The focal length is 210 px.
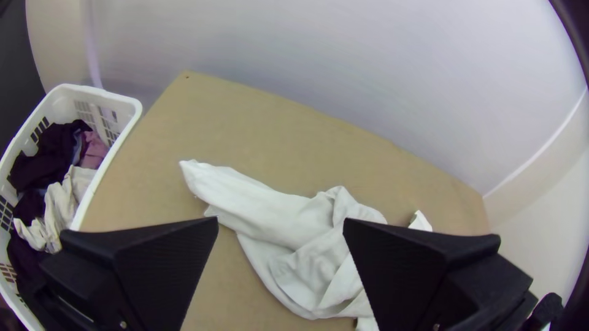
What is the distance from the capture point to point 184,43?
43.8cm

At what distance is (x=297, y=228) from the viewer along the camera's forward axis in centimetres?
27.5

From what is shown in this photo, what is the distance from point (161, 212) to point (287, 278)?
0.660 ft

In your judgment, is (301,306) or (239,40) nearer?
(301,306)

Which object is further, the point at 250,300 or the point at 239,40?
the point at 239,40

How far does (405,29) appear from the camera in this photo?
340 mm

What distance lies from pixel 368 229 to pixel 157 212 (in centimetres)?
28.9

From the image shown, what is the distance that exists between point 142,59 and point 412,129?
0.86m

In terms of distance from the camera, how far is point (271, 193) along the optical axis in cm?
28.8

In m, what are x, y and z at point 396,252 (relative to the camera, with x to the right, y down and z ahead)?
(0.041, 0.029, 0.063)

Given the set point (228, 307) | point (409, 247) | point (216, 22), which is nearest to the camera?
point (409, 247)

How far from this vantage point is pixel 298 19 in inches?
14.86

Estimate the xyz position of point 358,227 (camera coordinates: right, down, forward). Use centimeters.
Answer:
(3.7, 2.7, 9.2)

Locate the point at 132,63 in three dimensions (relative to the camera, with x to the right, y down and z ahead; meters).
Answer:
(-0.457, -0.330, 0.473)

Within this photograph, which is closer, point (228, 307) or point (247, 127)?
point (228, 307)

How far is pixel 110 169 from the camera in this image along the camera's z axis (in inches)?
10.74

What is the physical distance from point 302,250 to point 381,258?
0.18 meters

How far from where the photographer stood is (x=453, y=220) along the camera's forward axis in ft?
1.50

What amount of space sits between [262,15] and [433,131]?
1.995 feet

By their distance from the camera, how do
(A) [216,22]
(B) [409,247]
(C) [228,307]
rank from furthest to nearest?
(A) [216,22], (C) [228,307], (B) [409,247]

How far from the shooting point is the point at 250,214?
26.2 centimetres

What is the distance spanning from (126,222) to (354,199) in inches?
14.81

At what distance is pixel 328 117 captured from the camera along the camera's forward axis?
1.646ft
